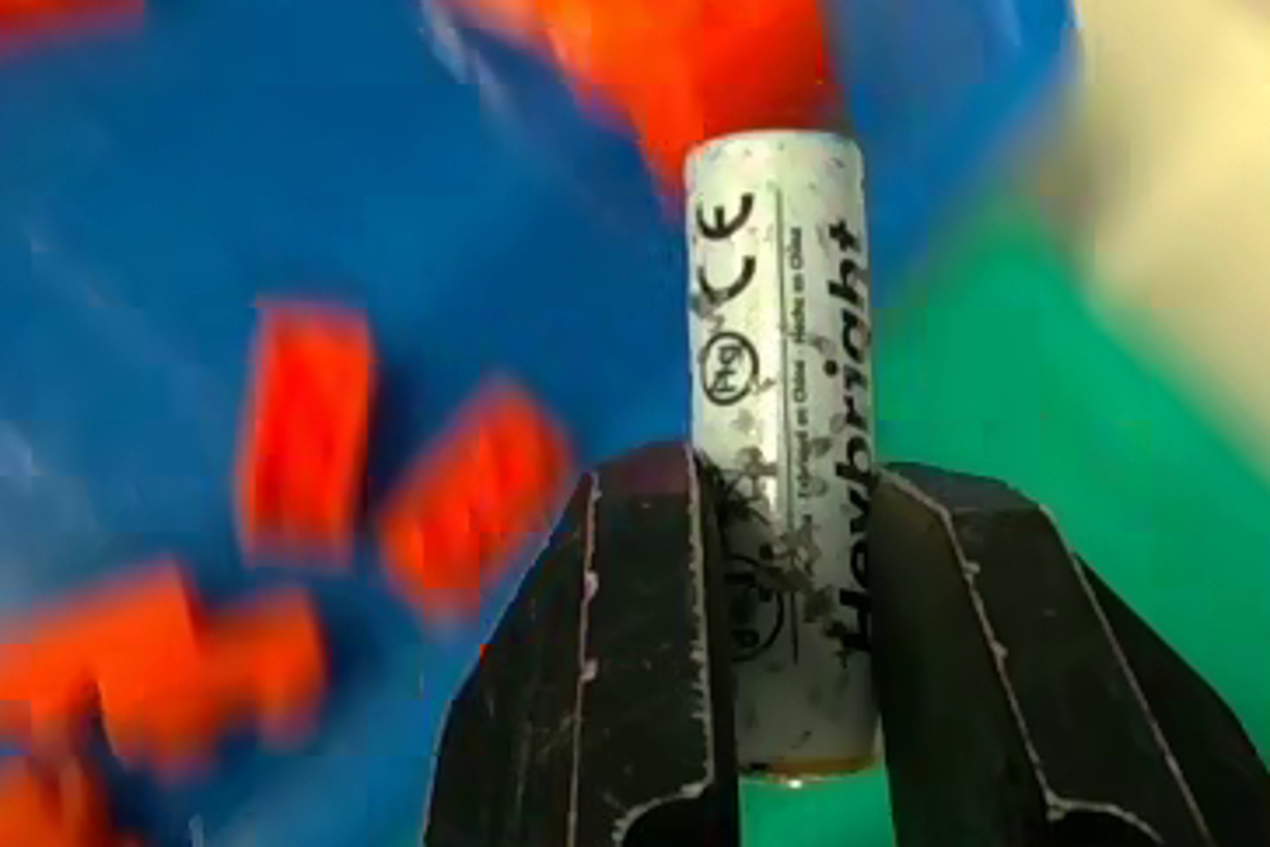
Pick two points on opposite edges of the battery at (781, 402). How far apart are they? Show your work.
Actual span: about 4.9 cm
Edges: (774, 130), (791, 774)
Apparent span = sqrt((791 - 774)^2 + (774 - 130)^2) = 644 px
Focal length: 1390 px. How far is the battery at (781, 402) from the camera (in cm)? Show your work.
Depth = focal length * actual span / apparent span = 1390 * 4.9 / 644 = 10.6 cm
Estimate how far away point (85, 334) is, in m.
0.20
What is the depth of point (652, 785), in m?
0.06
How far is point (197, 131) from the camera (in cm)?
20.8
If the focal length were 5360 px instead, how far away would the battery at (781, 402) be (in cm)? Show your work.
Depth = focal length * actual span / apparent span = 5360 * 4.9 / 644 = 40.8 cm
